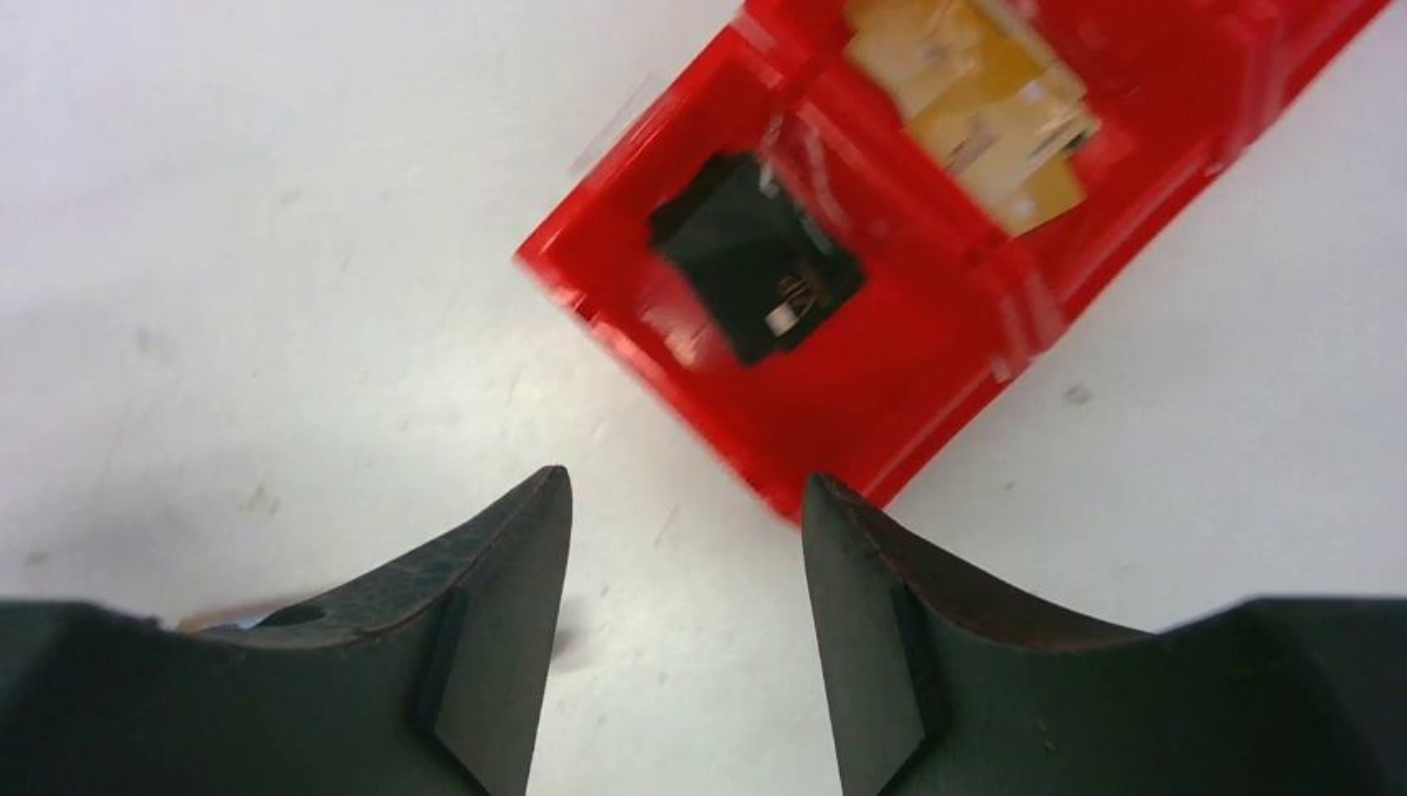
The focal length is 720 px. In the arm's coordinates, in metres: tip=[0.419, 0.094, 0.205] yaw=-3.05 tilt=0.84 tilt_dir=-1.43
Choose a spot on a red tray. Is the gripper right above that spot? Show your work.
Red tray: at (847, 407)
Where the gripper would land: (706, 434)
Error right in the picture ≈ 0.063 m
Error up in the picture ≈ 0.007 m
Picture right, in the arm's axes = (cos(yaw), sin(yaw)) = (cos(-3.05), sin(-3.05)) = (-0.996, -0.091)
Picture up, in the arm's axes = (-sin(yaw), cos(yaw)) = (0.091, -0.996)
Move = error right × picture right + error up × picture up = 0.063 × (-0.996, -0.091) + 0.007 × (0.091, -0.996) = (-0.062, -0.013) m
New position = tip + move = (0.419, 0.094) + (-0.062, -0.013) = (0.357, 0.081) m
Distance to move = √((-0.062)² + (-0.013)²) = 0.063 m
Lined up (within 0.02 m)? 0.063 ≥ 0.02, so no
